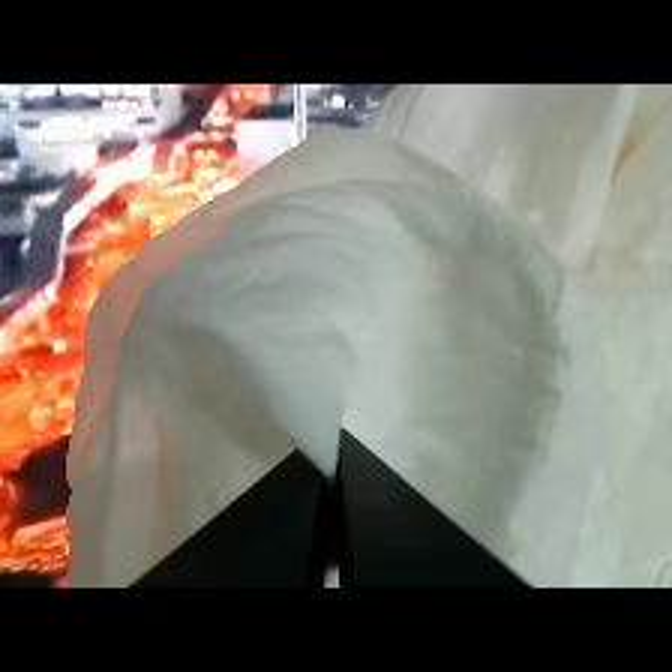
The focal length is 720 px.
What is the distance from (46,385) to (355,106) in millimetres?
131

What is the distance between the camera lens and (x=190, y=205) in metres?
0.218

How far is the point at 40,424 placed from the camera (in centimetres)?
21.9

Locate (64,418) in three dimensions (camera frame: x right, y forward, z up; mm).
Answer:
(-76, 221, -22)

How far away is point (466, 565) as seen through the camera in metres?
0.113

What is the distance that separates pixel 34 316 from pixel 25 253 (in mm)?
19

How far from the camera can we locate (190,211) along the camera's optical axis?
0.218 m

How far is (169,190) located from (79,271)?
3.6 centimetres

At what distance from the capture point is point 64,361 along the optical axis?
0.217 m

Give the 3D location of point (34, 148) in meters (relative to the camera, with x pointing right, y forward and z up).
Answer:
(-0.076, 0.196, 0.054)

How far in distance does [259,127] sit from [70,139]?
2.22 inches

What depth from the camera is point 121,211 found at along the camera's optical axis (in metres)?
0.211

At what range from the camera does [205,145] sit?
0.217 meters

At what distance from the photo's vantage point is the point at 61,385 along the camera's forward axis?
21.8cm

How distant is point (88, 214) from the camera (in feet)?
0.680

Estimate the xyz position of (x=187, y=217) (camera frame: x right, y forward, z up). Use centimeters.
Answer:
(-3.8, 21.6, 3.9)

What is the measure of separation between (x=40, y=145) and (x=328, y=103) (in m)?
0.088
